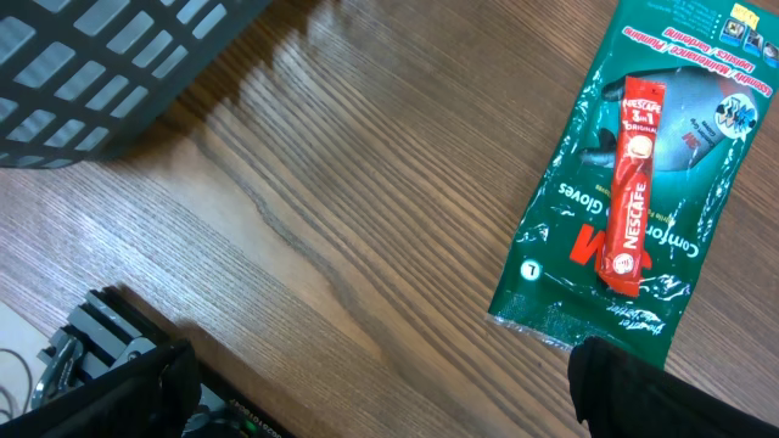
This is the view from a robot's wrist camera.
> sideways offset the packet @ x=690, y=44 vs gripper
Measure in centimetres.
22.1 cm to the right.
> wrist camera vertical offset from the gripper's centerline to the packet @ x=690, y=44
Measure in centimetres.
6.2 cm up.
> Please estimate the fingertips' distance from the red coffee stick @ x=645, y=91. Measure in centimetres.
29.6 cm.
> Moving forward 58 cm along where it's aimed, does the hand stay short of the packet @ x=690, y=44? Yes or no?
No.
